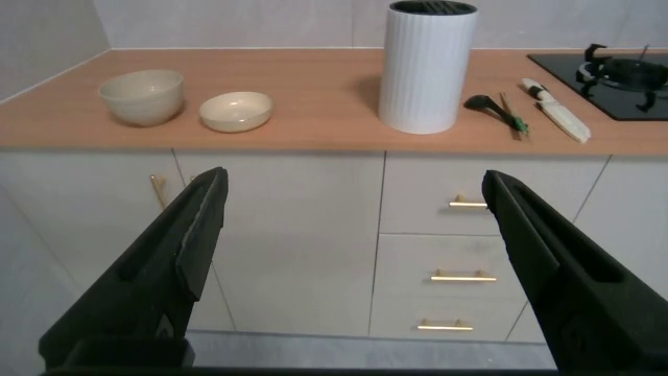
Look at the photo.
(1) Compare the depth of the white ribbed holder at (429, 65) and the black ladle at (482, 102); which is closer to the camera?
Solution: white ribbed holder
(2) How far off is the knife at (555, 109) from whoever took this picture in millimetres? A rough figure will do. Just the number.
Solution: 588
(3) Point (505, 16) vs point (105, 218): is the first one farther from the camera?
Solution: yes
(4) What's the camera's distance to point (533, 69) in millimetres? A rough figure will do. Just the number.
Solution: 781
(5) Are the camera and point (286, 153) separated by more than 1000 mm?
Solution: no
